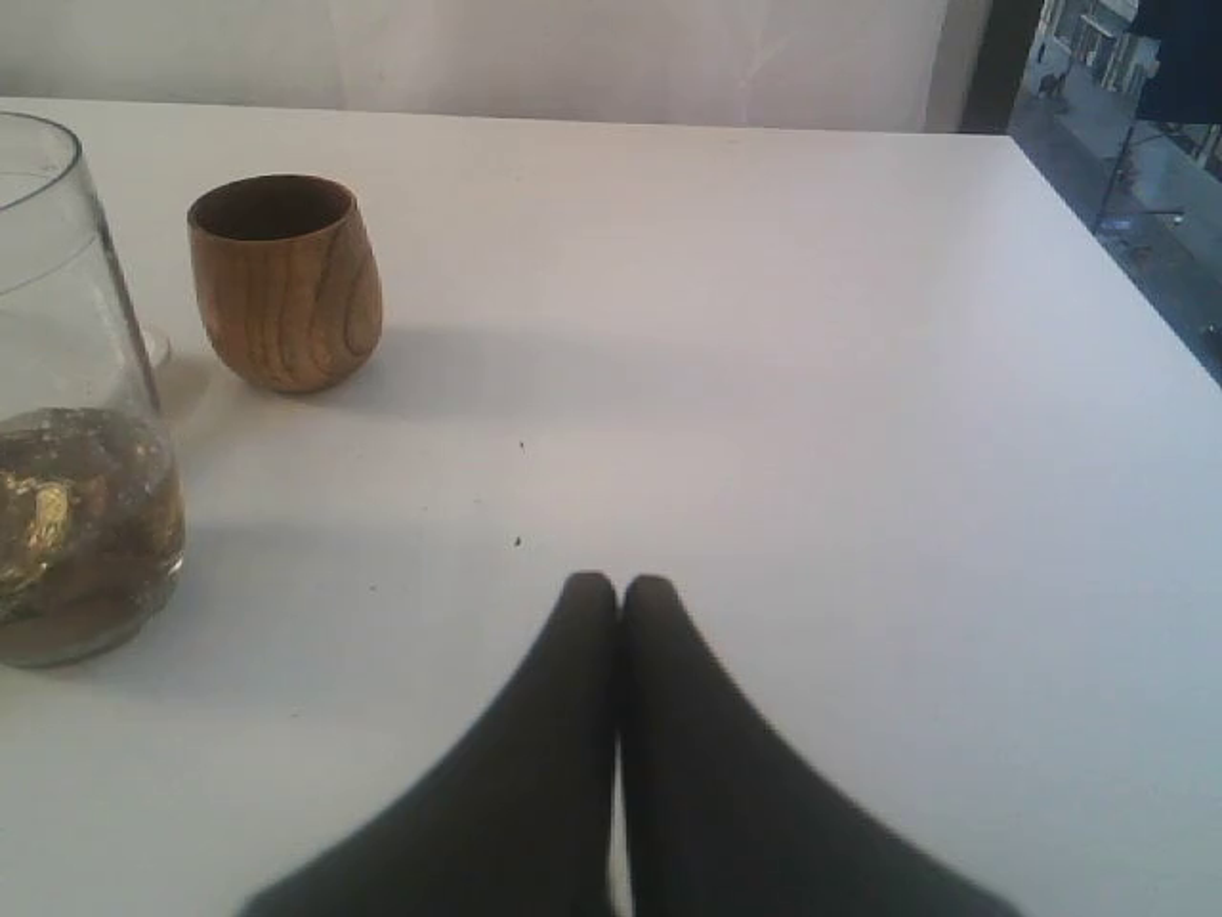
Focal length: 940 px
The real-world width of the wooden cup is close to 7.3 centimeters.
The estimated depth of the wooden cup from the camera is 38.0 centimeters.
